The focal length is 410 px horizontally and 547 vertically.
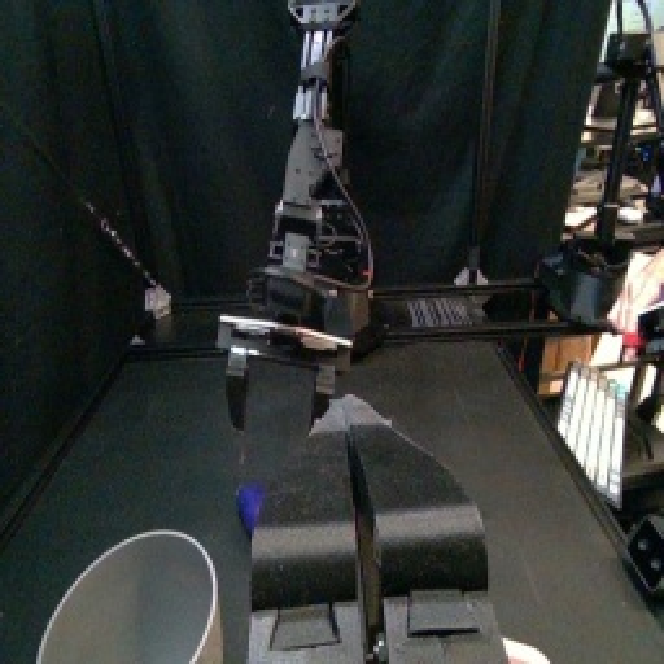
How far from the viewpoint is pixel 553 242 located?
961mm
